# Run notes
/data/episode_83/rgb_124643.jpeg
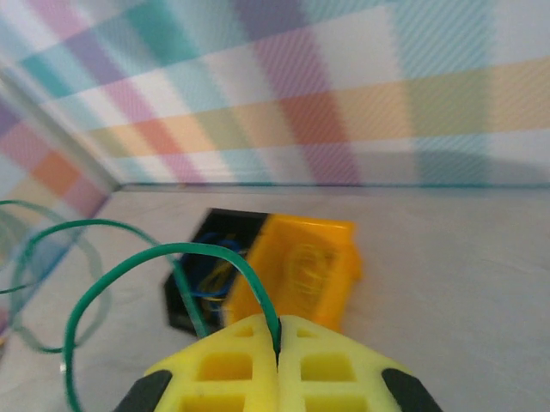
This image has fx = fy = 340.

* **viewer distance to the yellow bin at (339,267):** 0.373 m
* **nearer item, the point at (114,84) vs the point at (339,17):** the point at (339,17)
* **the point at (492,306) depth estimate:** 0.353 m
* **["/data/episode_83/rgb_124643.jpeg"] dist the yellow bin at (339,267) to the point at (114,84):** 0.511 m
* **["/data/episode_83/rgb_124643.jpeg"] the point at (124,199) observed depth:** 0.837 m
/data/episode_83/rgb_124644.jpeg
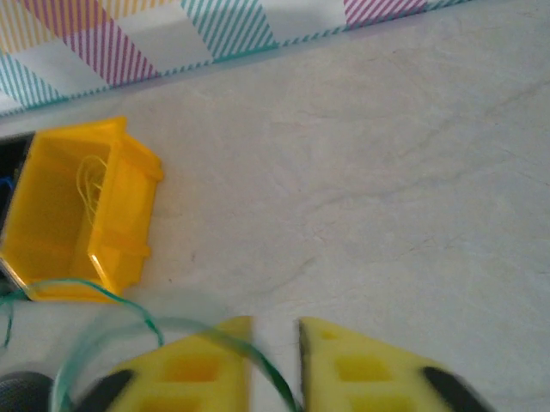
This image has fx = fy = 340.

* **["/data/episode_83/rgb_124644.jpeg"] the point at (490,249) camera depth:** 0.263 m
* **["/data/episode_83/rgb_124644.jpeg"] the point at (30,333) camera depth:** 0.379 m
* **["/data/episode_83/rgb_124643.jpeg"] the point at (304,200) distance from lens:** 0.572 m
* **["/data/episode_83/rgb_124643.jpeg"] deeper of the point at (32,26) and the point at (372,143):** the point at (32,26)
